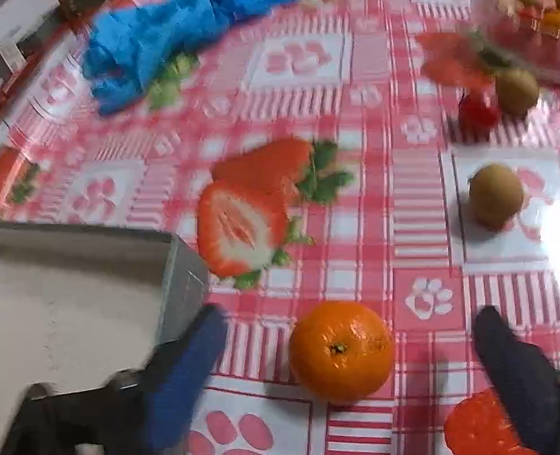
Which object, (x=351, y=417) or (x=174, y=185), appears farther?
(x=174, y=185)

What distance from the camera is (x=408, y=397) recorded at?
0.387 ft

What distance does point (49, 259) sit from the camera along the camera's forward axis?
189mm

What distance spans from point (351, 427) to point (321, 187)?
0.370ft

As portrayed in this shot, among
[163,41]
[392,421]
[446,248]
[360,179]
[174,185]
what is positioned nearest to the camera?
[392,421]

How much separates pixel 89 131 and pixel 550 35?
1.109ft

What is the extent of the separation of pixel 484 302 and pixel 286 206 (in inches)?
4.04

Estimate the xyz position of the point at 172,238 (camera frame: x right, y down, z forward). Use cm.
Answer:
(-4.4, 0.5, 14.0)

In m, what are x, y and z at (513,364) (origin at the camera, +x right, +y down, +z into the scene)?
(0.055, 0.035, 0.067)

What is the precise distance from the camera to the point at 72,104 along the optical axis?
0.942 ft

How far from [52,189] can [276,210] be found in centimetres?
19.4

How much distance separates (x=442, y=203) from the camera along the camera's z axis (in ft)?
0.499

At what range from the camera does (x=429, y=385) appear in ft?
0.387

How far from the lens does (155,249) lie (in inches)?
5.91

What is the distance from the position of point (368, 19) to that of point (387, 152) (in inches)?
5.75

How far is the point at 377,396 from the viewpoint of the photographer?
0.399ft

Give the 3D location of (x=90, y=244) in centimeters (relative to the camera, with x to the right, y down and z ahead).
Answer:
(-9.9, 1.0, 16.4)

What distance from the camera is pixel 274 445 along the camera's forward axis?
0.401 feet

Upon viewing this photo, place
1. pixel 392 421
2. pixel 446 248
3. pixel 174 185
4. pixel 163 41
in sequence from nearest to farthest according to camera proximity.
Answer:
pixel 392 421, pixel 446 248, pixel 174 185, pixel 163 41

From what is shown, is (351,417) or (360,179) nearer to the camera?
(351,417)

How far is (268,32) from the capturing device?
0.262m

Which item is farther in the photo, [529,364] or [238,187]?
[238,187]

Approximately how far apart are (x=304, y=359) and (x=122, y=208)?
0.500 ft
